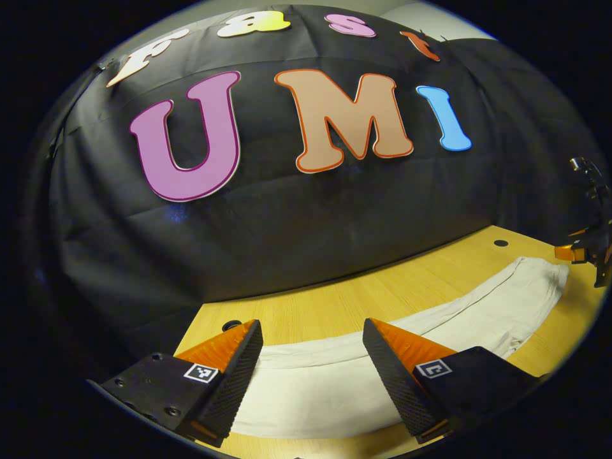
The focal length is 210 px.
point (x=471, y=269) further from lens than point (x=270, y=364)
Answer in JSON. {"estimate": true}
Give the depth of the trousers @ (x=351, y=382) relative to the camera. [inches] Answer in JSON. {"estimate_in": 8.2}
What's nearer the camera in this picture, the tabletop @ (x=351, y=299) or point (x=232, y=349)? Answer in JSON. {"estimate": "point (x=232, y=349)"}
I want to know how far point (x=277, y=194) is from the camera. [inches] Answer in JSON. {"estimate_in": 17.1}
Range to point (x=371, y=272), in inches? Answer in JSON. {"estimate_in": 20.9}
how far away is the trousers @ (x=351, y=382) from point (x=471, y=269)
[inches] Answer in JSON. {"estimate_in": 17.1}
Is the separation between point (x=301, y=90) and the camera under 7.1 inches? Answer in JSON. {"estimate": false}
How far off is point (x=365, y=132) from whoever took this picture, in inches? Answer in JSON. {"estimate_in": 16.6}
